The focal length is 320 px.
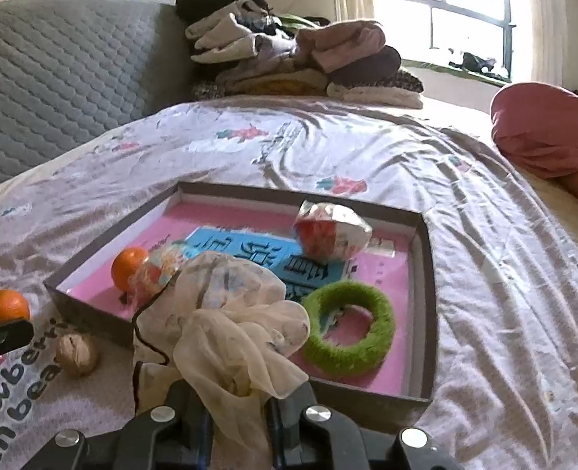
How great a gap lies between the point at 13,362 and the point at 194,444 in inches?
8.98

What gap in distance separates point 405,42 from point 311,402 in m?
3.570

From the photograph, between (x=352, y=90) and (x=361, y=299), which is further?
(x=352, y=90)

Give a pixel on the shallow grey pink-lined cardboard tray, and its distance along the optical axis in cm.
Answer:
(426, 303), 22.2 cm

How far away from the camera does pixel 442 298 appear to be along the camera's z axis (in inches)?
9.85

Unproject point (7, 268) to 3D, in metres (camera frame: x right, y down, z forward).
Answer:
(-0.346, 0.031, 0.273)

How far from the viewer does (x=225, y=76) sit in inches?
49.63

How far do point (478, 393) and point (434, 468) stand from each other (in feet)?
0.521

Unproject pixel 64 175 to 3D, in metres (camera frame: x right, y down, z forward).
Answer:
(-0.448, -0.137, 0.514)

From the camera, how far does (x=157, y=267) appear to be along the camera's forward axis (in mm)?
201

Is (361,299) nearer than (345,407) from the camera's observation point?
No

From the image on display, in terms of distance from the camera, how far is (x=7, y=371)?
0.156 metres

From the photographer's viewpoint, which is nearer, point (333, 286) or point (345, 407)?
point (345, 407)

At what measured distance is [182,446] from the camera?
61 millimetres

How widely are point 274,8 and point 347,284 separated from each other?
9.628 feet

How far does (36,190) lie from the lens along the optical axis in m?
0.450

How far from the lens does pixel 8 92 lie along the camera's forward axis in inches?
20.40

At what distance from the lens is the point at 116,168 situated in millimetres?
522

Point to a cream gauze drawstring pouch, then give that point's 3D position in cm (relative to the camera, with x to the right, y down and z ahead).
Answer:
(239, 339), at (-1.4, 2.9, 8.4)
